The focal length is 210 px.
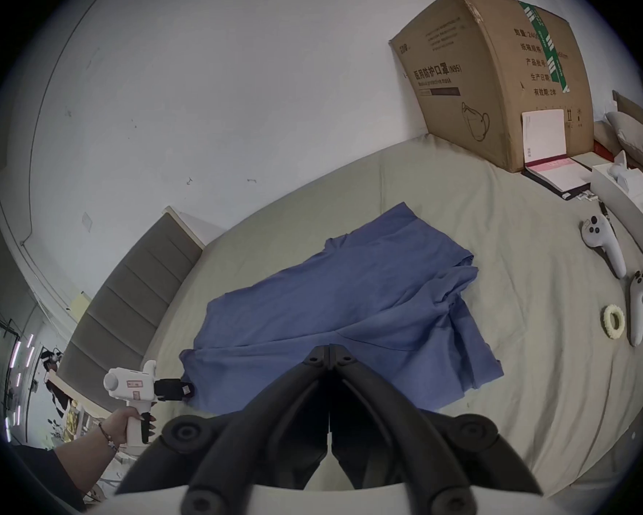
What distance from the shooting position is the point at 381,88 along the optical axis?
70.8 cm

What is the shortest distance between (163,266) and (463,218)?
1.301 metres

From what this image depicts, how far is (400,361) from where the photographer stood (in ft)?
0.720

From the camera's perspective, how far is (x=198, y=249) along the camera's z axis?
1.212 meters

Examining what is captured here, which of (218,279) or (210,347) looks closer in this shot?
(210,347)

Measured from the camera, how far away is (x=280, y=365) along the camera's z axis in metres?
0.310

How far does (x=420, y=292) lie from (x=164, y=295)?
1.158m

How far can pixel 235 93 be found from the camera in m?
0.724

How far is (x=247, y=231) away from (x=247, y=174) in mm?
328

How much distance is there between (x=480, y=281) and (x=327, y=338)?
0.814 feet

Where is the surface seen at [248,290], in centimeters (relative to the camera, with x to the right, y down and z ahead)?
(-19.8, 8.8, 53.5)

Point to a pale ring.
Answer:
(615,320)

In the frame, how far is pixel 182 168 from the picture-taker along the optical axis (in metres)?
0.950

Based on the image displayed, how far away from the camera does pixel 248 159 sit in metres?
0.946

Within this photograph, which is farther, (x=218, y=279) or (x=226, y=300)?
(x=218, y=279)

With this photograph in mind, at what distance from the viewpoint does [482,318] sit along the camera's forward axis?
0.212 metres

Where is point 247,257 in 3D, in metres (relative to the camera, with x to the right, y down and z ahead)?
(-0.265, 0.001, 0.708)

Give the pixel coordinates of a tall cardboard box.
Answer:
(498, 77)

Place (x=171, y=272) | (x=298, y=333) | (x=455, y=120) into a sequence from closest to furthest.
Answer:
1. (x=298, y=333)
2. (x=455, y=120)
3. (x=171, y=272)
